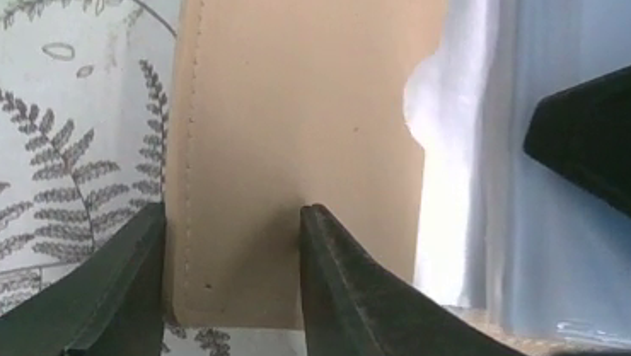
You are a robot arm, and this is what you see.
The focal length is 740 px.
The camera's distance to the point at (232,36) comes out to 14 centimeters.
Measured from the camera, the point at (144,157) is 17 centimeters away.
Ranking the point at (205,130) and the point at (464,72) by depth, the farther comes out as the point at (464,72).
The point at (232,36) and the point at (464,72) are 5 centimeters apart.
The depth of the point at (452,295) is 16 centimeters.
